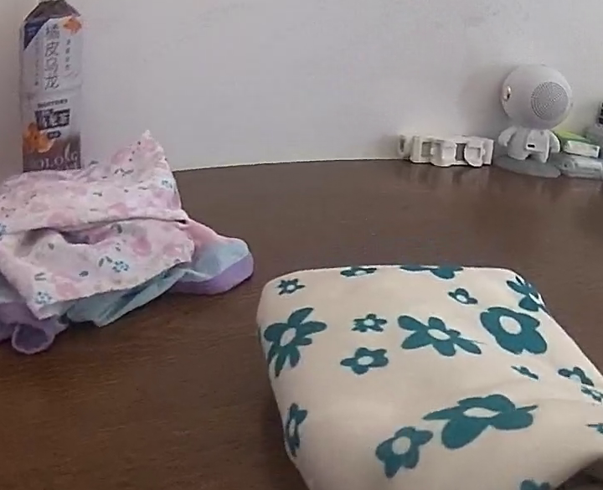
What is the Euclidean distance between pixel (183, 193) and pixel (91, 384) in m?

0.314 m.

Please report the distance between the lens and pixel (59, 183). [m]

0.499 m.

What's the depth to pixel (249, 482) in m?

0.219 m.

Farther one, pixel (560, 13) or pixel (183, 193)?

Pixel (560, 13).

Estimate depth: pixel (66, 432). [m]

0.249 m.

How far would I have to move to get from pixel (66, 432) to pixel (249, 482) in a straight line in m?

0.089 m.

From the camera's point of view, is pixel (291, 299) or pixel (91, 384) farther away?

Pixel (91, 384).

